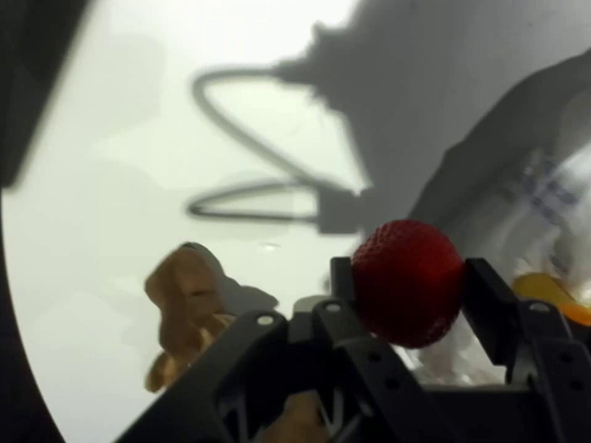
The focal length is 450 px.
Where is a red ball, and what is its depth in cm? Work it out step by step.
Pixel: (407, 265)
Opposite edges: (401, 346), (410, 219)
Size in pixels = sqrt((410 - 401)^2 + (346 - 219)^2) = 127 px
Real size: about 4.5 cm
Depth = focal length * real size / size in pixels = 450 * 4.5 / 127 = 15.9 cm
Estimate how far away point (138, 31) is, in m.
0.259
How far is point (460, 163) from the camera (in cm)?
28.6
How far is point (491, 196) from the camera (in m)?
0.280
